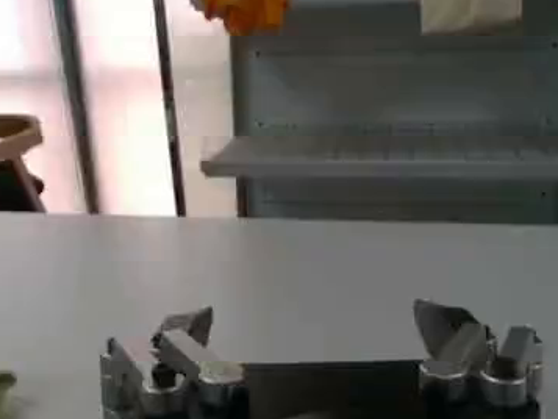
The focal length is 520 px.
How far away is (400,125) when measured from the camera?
142.6cm

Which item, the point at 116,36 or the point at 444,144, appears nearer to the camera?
the point at 444,144

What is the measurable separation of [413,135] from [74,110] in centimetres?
125.1

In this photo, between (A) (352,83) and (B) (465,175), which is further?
(A) (352,83)

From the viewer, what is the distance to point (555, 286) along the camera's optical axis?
422 millimetres

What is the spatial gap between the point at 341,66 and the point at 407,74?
0.18m

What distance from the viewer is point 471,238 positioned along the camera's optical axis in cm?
53.1

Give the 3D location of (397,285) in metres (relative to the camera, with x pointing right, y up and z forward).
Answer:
(0.104, -0.066, 0.445)

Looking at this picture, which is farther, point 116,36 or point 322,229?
point 116,36

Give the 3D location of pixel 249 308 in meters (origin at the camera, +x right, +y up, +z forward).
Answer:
(-0.023, -0.080, 0.422)

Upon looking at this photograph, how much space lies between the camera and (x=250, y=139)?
1.38 meters

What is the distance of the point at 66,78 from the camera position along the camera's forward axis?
188.1 cm

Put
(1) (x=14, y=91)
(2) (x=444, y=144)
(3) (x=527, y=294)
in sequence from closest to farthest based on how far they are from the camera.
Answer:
1. (3) (x=527, y=294)
2. (2) (x=444, y=144)
3. (1) (x=14, y=91)

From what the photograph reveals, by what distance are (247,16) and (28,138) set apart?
0.99m

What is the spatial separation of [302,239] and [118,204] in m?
1.59

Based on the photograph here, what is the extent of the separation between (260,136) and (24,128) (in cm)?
95.5

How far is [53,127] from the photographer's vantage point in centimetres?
199.6

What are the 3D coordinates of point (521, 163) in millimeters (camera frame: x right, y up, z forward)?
(502, 95, 1044)

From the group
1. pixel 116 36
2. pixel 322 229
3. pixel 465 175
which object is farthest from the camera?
pixel 116 36

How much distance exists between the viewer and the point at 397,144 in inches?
49.05

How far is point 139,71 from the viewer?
5.963 ft

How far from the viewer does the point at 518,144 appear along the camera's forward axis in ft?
3.89

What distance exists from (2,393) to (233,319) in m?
0.16
